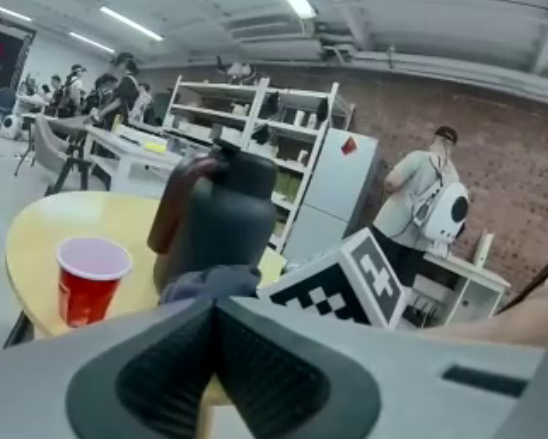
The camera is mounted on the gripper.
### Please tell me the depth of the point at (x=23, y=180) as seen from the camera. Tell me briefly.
The distance between the lens and the point at (x=23, y=180) is 1.849 m.

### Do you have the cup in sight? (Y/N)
Y.

